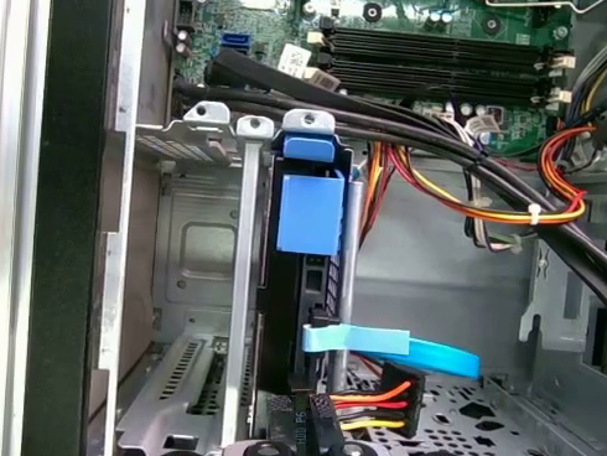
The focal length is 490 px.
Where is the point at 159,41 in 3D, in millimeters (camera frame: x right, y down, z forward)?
(-80, -103, 264)

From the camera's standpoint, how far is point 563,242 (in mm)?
236

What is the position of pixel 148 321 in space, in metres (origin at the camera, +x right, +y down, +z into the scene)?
(-0.092, 0.055, 0.284)

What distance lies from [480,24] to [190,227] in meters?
0.222

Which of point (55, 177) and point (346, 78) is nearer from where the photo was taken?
point (55, 177)

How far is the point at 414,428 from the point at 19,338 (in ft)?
0.875

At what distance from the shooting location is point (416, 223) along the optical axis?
0.330m

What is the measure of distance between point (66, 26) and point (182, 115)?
151 mm

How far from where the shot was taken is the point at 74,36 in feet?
0.460

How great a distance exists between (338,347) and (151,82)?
17.8 centimetres

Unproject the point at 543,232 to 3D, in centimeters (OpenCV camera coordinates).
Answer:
(11.4, 0.2, 23.9)

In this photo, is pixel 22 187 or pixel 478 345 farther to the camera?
pixel 478 345

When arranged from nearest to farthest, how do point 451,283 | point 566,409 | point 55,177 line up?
point 55,177
point 566,409
point 451,283

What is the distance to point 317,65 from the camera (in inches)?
11.23

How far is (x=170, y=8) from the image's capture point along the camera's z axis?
28.1cm

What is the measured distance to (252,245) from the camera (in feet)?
0.548

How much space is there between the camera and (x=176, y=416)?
19.4 centimetres

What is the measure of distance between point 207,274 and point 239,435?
15.6 cm

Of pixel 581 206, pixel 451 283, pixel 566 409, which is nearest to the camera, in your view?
pixel 581 206

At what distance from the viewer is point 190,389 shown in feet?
0.728

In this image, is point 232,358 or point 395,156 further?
point 395,156

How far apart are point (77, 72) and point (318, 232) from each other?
9.0cm

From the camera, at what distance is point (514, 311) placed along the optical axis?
0.337 metres
